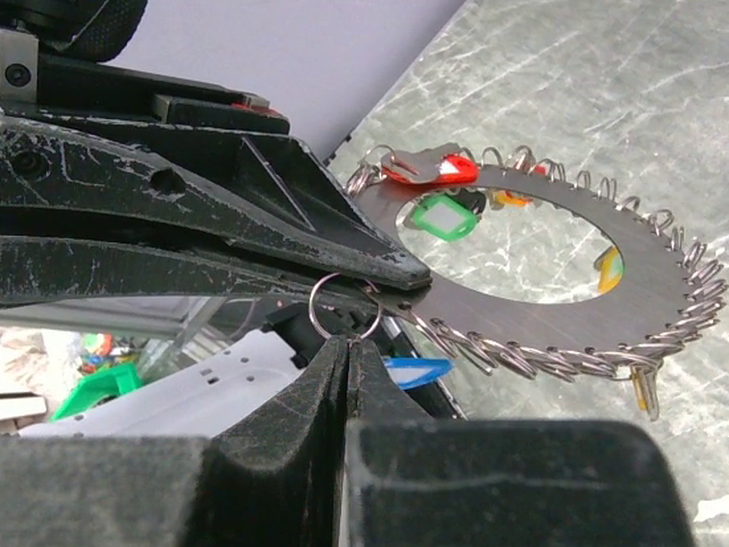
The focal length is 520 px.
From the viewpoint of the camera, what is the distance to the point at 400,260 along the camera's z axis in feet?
0.53

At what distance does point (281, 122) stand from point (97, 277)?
0.09 metres

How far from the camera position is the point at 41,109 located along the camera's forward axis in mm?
139

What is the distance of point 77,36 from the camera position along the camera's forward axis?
0.19 m

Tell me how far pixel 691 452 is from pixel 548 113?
315 millimetres

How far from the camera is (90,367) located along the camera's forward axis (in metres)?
0.81

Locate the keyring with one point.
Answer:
(574, 302)

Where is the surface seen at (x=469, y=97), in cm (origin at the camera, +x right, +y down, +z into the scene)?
(11.0, -18.5, 54.9)

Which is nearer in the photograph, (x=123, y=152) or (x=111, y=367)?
(x=123, y=152)

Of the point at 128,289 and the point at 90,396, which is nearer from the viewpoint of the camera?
the point at 128,289

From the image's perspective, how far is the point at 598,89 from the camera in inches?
18.46

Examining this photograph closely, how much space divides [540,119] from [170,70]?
36.4 centimetres

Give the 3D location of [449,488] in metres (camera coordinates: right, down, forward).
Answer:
(0.006, 0.015, 0.036)

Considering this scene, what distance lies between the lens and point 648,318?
16.2 cm

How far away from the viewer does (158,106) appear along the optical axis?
0.556ft

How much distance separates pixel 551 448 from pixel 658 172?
0.46 metres

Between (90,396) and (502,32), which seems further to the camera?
(90,396)

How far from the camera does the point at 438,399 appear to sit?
49.8 centimetres

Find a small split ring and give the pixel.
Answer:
(343,302)
